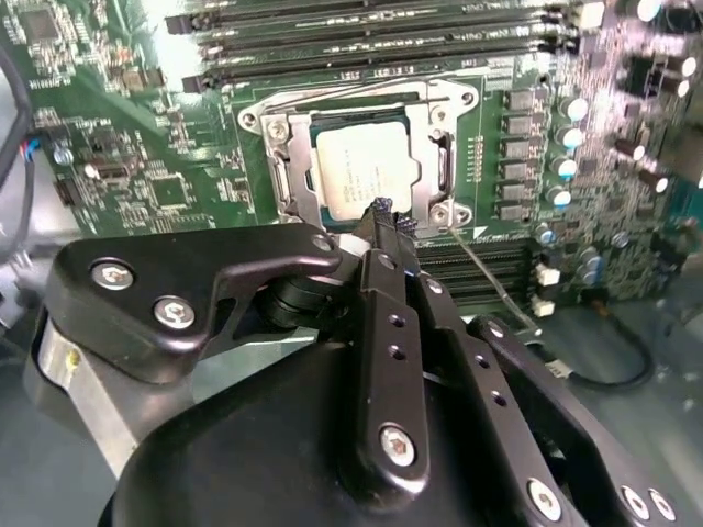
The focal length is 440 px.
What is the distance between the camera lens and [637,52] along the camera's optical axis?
0.176 meters

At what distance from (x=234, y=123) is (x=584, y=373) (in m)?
0.198

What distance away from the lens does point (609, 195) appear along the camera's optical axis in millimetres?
209

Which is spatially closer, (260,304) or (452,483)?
(452,483)

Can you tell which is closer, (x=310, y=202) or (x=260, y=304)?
(x=260, y=304)

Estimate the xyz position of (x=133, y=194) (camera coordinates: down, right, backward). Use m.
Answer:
(-0.032, -0.103, -0.207)

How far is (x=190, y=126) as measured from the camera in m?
0.190

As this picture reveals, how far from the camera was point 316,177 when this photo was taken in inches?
7.71

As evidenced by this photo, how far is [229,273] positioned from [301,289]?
2.4 centimetres

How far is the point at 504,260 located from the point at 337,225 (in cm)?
8.8

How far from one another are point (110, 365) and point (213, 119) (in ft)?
0.475

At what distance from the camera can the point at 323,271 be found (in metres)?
0.108

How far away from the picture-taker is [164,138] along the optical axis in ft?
0.633

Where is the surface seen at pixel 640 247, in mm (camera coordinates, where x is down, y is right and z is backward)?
(-7, 152, -225)

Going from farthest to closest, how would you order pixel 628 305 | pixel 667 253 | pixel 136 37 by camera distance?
pixel 628 305
pixel 667 253
pixel 136 37

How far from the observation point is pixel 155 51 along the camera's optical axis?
17.4cm

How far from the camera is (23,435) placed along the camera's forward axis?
20.4cm

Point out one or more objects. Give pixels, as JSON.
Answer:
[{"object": "thin wire lever", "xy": [499, 288]}]
